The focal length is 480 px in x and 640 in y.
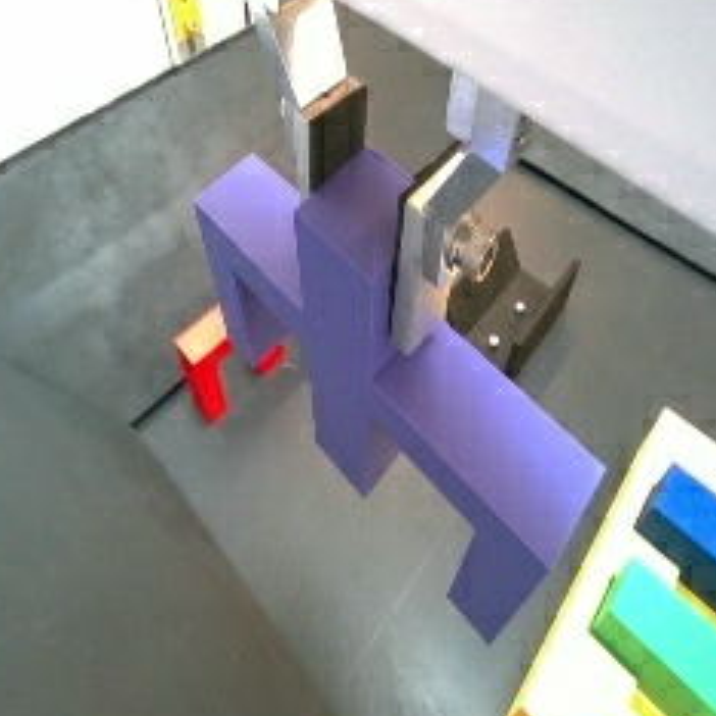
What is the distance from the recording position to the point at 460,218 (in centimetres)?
11.8

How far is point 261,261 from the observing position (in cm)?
18.8

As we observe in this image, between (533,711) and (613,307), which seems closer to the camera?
(533,711)

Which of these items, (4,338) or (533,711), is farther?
(4,338)

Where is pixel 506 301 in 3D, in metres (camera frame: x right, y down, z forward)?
(0.160, -0.046, 0.526)

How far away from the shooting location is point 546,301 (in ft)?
1.535

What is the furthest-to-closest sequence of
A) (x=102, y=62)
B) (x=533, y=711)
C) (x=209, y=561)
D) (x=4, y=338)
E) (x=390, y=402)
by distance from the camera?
1. (x=102, y=62)
2. (x=4, y=338)
3. (x=209, y=561)
4. (x=533, y=711)
5. (x=390, y=402)

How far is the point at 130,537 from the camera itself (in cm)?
32.7

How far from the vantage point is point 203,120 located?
492mm

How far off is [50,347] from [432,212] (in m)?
0.410

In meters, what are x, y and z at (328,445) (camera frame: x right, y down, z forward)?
(-0.014, 0.031, 0.223)

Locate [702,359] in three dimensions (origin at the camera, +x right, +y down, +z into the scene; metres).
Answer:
(0.350, 0.001, 0.497)

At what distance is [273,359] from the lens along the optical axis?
0.481 metres

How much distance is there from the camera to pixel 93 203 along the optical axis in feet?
1.421

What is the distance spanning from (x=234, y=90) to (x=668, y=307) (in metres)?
0.503

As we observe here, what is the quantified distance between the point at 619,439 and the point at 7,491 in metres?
0.489

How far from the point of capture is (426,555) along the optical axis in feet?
1.279

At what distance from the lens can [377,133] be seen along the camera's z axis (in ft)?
2.028

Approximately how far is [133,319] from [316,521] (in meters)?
0.226

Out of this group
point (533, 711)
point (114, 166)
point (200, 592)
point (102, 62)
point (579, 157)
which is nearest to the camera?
point (533, 711)

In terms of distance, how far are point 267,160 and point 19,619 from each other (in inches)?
15.87

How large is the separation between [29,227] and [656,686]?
53.6cm
